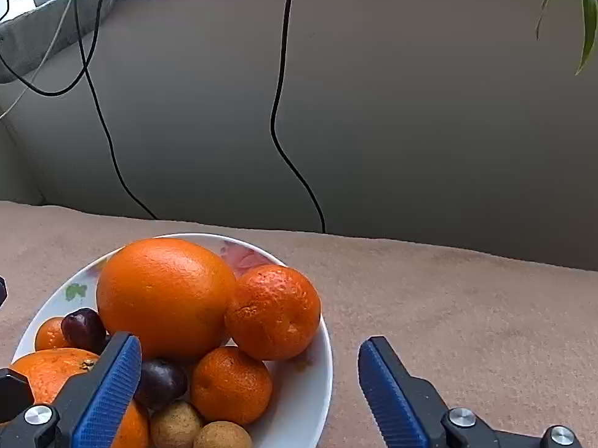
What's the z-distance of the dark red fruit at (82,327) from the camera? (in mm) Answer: Roughly 177 millimetres.
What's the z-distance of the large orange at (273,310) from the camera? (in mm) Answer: Roughly 147 millimetres.
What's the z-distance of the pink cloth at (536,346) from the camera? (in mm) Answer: Roughly 158 millimetres.
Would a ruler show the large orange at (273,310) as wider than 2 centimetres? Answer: yes
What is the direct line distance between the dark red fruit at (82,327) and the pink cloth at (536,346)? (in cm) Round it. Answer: 24 centimetres
